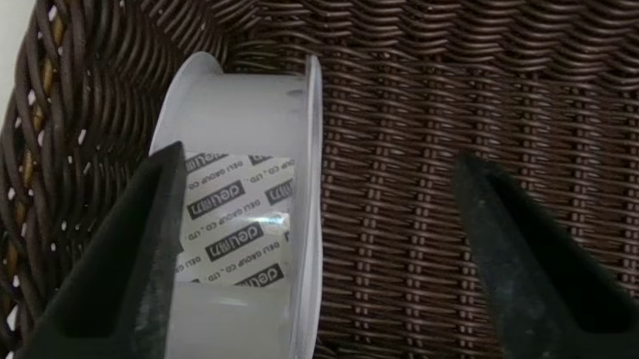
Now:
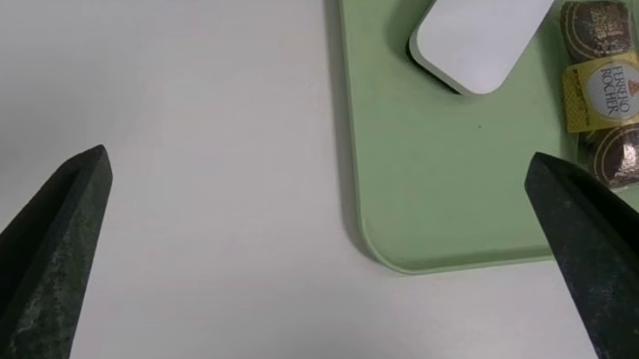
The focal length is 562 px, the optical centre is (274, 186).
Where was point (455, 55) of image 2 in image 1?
out of view
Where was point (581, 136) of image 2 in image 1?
out of view
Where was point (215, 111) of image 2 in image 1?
out of view
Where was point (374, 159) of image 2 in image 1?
out of view
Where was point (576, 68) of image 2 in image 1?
out of view
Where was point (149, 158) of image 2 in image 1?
out of view
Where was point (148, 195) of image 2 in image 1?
out of view
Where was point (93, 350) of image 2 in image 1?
out of view
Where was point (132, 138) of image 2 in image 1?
out of view
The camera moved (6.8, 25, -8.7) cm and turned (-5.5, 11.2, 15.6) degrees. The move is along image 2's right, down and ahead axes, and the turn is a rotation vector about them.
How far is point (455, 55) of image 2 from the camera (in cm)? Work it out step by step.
In image 1: out of view, so can't triangulate
Estimated depth ≈ 32.6 cm
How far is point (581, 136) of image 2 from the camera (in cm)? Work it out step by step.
In image 1: out of view, so can't triangulate
Estimated depth ≈ 35.3 cm
